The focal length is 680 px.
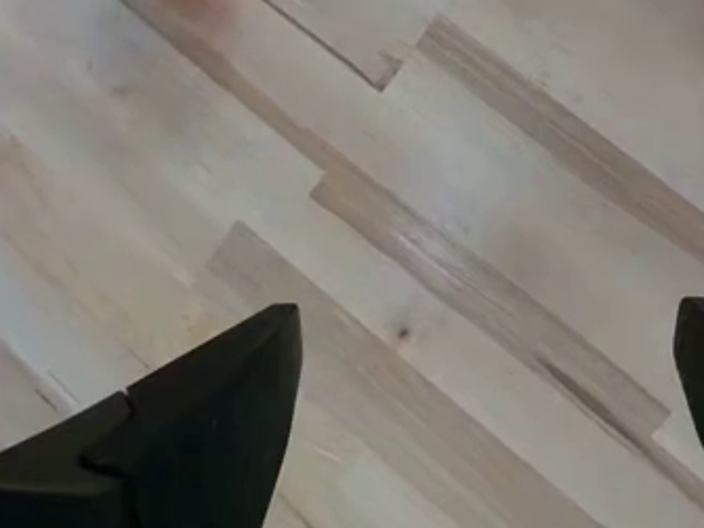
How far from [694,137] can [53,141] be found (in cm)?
30.3

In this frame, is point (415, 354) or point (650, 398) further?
point (415, 354)

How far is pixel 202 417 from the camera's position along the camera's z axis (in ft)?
0.250

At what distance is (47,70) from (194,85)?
8.2 centimetres

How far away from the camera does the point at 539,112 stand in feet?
0.922

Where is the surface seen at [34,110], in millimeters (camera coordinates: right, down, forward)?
(-158, -78, 362)

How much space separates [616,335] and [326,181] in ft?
0.473

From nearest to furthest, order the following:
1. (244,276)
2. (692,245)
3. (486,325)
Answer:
1. (692,245)
2. (486,325)
3. (244,276)

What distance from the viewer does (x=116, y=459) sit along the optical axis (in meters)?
0.065

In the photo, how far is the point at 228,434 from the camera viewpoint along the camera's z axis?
83 millimetres

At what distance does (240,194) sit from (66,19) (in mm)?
127

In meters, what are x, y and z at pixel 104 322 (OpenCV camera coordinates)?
(-0.121, 0.028, 0.361)

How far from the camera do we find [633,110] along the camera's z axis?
268mm

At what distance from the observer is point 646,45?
264 millimetres

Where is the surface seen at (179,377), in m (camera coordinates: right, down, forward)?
(-0.019, 0.013, 0.083)

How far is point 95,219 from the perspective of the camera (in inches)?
14.05

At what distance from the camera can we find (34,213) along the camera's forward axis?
1.207ft

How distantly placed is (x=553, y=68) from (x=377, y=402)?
167mm

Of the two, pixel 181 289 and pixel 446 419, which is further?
pixel 181 289

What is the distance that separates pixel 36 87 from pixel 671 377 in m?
0.331

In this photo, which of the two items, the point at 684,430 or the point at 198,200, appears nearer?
the point at 684,430

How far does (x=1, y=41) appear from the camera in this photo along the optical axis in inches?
14.35

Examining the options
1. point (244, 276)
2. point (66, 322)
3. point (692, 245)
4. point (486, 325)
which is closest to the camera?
point (692, 245)
